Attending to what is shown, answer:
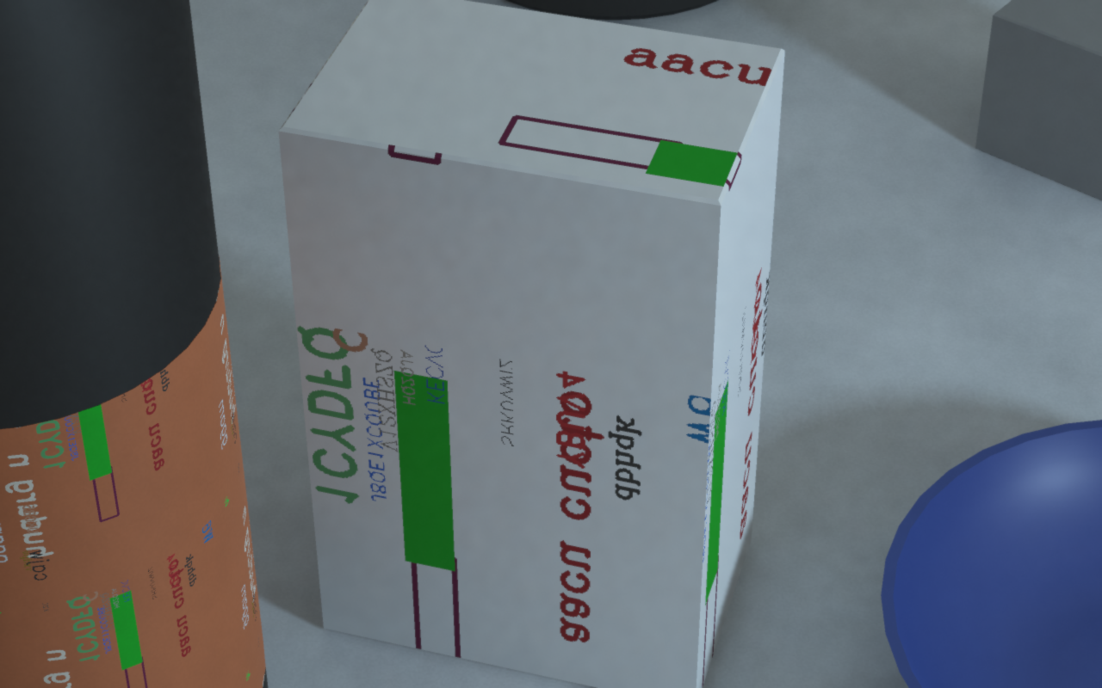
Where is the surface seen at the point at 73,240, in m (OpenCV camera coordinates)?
(-0.086, -0.019, 0.432)

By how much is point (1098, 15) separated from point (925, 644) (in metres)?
0.258

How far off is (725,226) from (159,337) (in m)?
0.127

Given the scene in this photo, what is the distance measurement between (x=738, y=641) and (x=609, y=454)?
0.295ft

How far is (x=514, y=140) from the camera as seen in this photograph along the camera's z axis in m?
0.520

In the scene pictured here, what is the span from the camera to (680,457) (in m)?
0.550

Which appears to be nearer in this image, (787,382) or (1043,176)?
(787,382)

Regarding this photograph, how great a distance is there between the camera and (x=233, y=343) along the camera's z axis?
0.716 m

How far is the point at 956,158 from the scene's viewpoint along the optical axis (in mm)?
790

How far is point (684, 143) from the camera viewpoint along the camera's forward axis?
0.519m

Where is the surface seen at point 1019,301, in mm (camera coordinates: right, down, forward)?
(144, -13, 731)

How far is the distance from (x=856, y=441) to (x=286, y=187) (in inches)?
8.53

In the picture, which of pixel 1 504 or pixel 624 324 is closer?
pixel 1 504

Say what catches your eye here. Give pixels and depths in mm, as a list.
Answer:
- box (533,333): 540 mm

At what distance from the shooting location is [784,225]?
0.762 metres

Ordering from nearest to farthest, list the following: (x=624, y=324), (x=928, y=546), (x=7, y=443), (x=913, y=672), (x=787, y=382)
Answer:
(x=7, y=443), (x=624, y=324), (x=913, y=672), (x=928, y=546), (x=787, y=382)

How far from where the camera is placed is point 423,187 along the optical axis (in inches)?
20.57

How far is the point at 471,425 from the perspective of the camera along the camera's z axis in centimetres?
56.3
